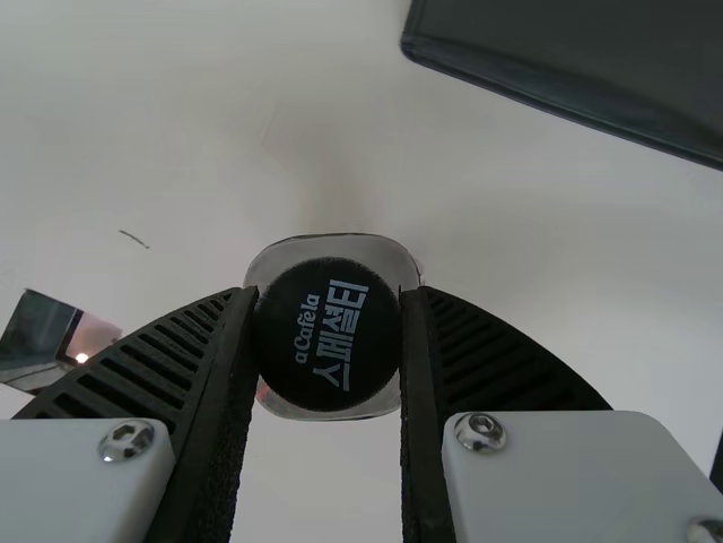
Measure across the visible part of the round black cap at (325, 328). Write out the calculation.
Actual span ~ 3.7 cm
Edge pixels: (323, 258), (329, 409)
Span in pixels = sqrt((329 - 323)**2 + (409 - 258)**2) = 151 px
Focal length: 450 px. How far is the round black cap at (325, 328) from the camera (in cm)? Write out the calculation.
Depth = focal length * actual span / span in pixels = 450 * 3.7 / 151 = 11.0 cm
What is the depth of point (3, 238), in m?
0.286
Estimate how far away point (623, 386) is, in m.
0.283
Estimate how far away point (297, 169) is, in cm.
29.3
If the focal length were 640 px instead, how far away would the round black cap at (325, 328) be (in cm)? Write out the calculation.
Depth = focal length * actual span / span in pixels = 640 * 3.7 / 151 = 15.7 cm
